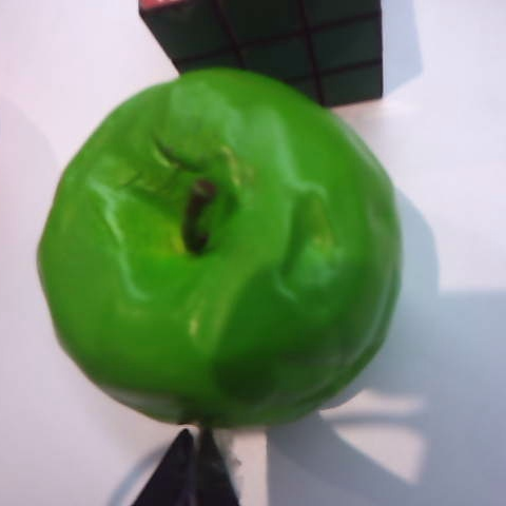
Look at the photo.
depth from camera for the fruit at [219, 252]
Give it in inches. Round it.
3
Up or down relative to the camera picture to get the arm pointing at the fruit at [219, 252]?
up
